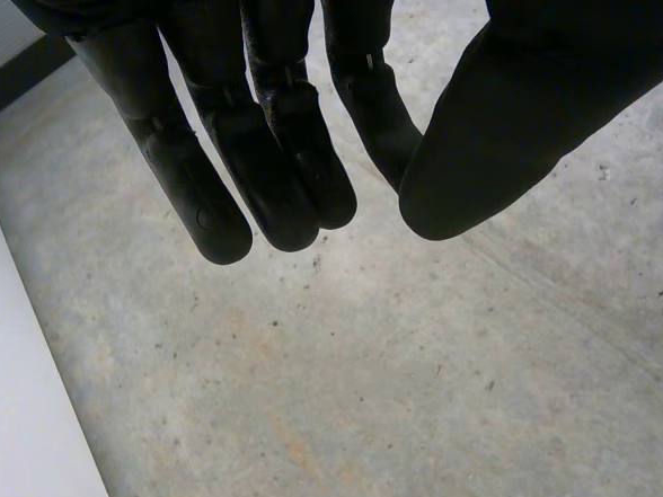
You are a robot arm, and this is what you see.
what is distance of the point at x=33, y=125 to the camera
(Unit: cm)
106.2 cm

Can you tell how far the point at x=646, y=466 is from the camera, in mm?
413 mm

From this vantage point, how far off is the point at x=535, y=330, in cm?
50.5 cm

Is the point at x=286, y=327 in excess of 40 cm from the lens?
Yep

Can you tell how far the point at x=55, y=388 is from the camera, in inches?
25.5 in

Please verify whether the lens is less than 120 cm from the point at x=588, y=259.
Yep

